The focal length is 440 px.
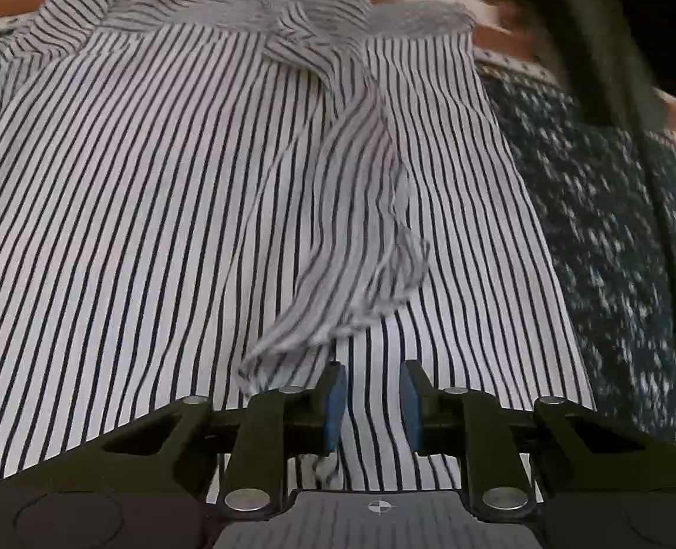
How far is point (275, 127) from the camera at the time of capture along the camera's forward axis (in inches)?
9.37

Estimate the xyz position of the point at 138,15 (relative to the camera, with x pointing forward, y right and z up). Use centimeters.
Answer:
(27.6, -16.2, 20.2)

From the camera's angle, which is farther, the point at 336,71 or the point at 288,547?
the point at 336,71

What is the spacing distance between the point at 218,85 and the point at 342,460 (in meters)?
0.222

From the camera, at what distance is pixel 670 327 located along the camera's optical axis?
242mm

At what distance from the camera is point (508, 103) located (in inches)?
12.68

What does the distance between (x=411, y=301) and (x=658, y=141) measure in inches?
16.68

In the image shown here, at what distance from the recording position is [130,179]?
201mm

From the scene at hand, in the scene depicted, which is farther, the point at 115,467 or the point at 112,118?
the point at 112,118

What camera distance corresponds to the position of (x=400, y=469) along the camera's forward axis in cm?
15.6

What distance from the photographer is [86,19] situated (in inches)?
10.38

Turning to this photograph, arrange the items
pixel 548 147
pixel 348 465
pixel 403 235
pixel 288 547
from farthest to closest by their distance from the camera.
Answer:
pixel 548 147, pixel 403 235, pixel 348 465, pixel 288 547

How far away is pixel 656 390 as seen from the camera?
212 mm

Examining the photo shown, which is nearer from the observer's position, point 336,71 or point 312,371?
point 312,371

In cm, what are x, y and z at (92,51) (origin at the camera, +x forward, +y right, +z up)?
(24.9, -18.0, 15.7)

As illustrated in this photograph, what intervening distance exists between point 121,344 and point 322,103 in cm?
17.9

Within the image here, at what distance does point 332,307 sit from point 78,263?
11.7 cm

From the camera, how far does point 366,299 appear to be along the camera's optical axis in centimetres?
19.0

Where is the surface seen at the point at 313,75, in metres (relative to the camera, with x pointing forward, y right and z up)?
(0.270, -0.018, 0.131)

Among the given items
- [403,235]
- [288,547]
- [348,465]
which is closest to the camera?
[288,547]

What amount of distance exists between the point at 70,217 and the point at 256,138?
0.356 feet

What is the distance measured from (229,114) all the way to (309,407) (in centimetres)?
19.2

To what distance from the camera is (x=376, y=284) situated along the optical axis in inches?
7.67
